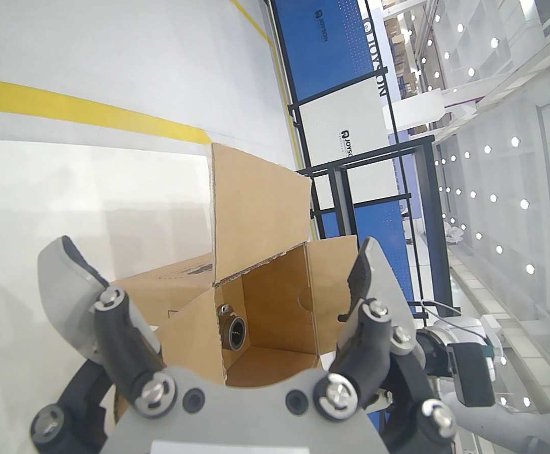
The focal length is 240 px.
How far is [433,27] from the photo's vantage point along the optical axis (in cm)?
431.3

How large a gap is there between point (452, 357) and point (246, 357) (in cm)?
35.6

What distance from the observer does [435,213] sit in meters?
0.930

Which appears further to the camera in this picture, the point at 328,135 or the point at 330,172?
the point at 328,135

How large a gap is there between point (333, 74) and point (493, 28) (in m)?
2.627

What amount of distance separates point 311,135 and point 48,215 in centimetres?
314.6

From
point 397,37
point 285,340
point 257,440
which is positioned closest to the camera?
point 257,440

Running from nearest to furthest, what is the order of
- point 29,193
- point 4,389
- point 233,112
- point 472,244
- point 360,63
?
point 4,389 < point 29,193 < point 233,112 < point 360,63 < point 472,244

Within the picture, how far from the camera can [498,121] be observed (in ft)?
12.793

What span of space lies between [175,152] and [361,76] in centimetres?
249.0

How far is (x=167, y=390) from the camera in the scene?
0.186 feet

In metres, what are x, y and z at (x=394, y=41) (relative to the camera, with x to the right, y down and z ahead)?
(2.136, -3.308, 4.403)

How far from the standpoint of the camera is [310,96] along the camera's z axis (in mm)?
3020

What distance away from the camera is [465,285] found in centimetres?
496.6

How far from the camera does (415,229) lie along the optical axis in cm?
289.5

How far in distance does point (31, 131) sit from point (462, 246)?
6482mm

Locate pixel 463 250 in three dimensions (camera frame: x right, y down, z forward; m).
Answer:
(3.826, 0.470, 5.174)

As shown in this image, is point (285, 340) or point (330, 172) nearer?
point (285, 340)

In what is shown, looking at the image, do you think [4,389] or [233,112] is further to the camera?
[233,112]

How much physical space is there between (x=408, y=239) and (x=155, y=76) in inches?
115.22

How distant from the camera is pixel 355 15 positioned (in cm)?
271.0

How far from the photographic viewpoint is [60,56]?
774mm

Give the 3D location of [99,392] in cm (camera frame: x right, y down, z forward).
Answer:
(-6.1, 5.8, 7.4)
